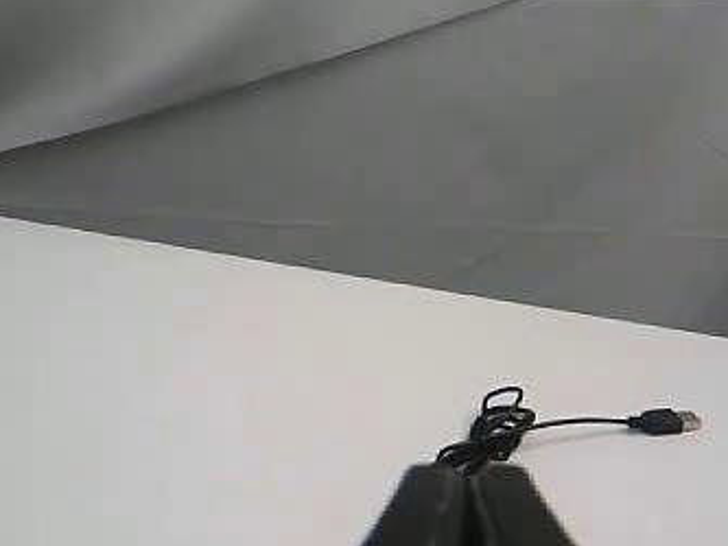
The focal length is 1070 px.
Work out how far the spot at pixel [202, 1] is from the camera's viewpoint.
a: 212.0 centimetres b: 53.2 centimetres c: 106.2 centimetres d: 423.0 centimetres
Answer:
c
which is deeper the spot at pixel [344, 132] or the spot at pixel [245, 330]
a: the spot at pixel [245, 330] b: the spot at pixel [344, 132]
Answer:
b
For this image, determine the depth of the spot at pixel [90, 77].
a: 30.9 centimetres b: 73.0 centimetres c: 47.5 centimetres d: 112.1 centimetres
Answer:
d
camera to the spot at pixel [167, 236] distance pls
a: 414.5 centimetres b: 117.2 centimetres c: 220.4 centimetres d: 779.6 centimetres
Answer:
b
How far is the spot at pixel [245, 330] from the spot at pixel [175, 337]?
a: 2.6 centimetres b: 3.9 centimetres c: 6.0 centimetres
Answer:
b
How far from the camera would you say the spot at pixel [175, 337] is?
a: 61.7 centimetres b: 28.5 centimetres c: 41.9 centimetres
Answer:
a
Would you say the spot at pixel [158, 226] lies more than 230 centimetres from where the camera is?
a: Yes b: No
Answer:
b
